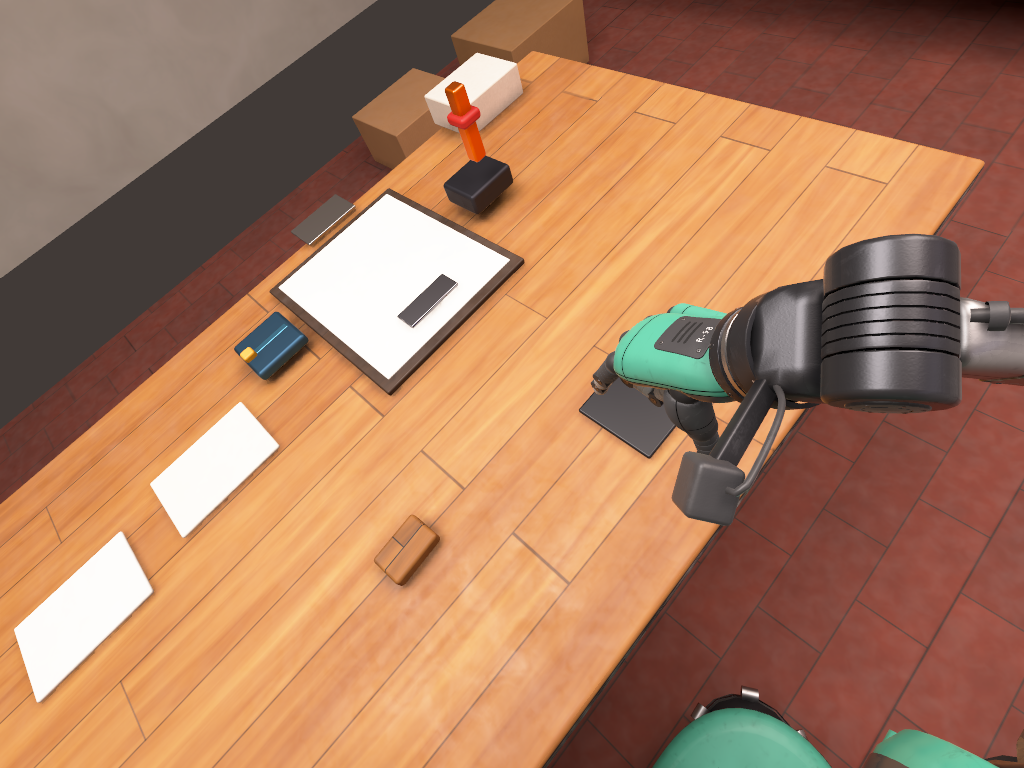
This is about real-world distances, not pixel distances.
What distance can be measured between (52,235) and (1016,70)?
15.765ft

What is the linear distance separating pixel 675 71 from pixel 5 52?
131.00 inches

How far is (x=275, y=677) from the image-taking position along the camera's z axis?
0.75m

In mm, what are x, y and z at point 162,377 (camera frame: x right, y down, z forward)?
(-766, -14, 1137)

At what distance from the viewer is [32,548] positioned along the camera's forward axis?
3.222ft

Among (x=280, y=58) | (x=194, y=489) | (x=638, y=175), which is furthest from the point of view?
(x=280, y=58)

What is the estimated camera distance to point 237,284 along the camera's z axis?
246.1 centimetres

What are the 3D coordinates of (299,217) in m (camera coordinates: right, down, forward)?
(-1.071, -0.839, 2.615)

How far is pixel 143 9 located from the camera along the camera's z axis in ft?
9.46

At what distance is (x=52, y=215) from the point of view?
3.05 m

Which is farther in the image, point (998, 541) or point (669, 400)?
point (998, 541)

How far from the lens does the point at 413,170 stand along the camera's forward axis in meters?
1.30

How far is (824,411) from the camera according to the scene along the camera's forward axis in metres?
1.51

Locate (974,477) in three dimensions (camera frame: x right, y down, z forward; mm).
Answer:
(1187, 240, 1331)

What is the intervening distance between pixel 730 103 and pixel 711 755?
133.3 cm

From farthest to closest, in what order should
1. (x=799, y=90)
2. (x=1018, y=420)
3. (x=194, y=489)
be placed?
(x=799, y=90)
(x=1018, y=420)
(x=194, y=489)

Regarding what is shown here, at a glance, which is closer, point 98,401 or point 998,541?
point 998,541

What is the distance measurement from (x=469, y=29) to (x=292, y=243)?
1344 millimetres

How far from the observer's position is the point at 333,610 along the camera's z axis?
783 millimetres

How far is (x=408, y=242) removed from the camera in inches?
44.88

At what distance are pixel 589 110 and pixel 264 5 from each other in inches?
125.15

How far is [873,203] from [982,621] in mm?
999

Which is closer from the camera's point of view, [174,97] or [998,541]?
[998,541]
